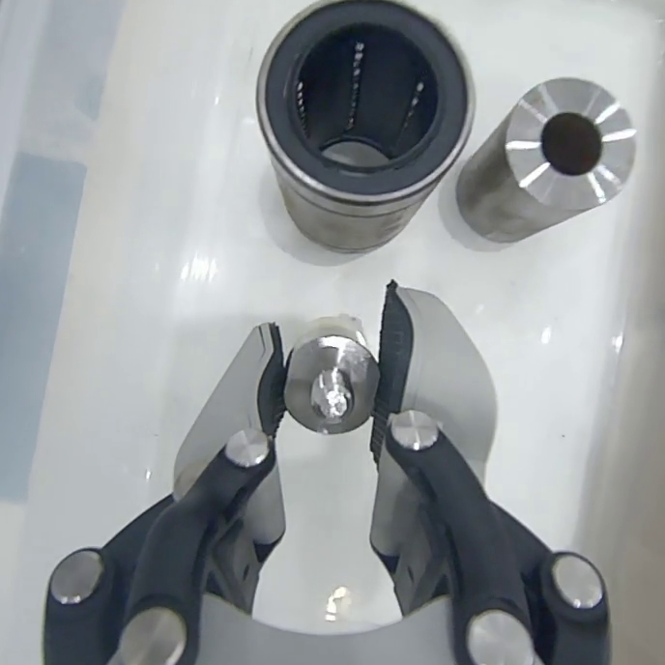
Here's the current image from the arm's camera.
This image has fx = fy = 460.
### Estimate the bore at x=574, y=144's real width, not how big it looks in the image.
0.7 inches

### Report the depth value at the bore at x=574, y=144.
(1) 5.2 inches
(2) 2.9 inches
(1) 5.2 inches

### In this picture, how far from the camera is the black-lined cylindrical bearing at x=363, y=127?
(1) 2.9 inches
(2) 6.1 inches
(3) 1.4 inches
(2) 6.1 inches

